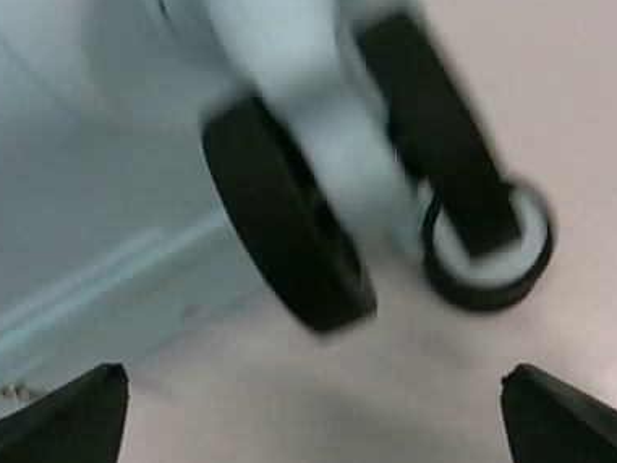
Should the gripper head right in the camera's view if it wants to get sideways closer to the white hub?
yes
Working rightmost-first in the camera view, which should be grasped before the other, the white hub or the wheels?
the white hub
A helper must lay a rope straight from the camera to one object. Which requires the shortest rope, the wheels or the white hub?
the wheels
